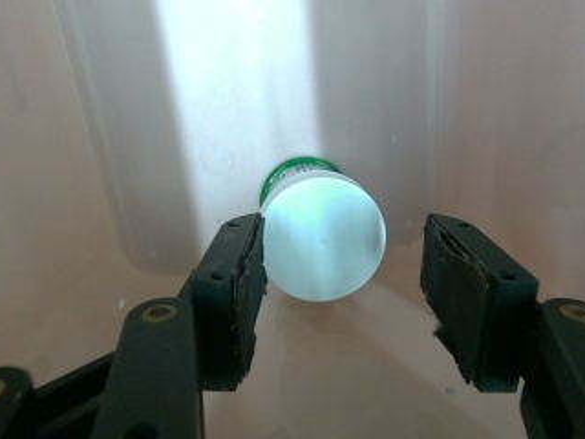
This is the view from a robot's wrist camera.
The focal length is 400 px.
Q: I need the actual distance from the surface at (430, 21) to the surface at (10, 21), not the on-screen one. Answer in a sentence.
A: The segment joining the surface at (430, 21) and the surface at (10, 21) has a length of 157 mm.
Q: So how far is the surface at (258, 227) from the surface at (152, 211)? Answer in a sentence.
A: The surface at (258, 227) and the surface at (152, 211) are 91 mm apart.
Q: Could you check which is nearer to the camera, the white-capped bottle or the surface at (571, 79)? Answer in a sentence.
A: Between the surface at (571, 79) and the white-capped bottle, the nearer to the camera turns out to be the white-capped bottle.
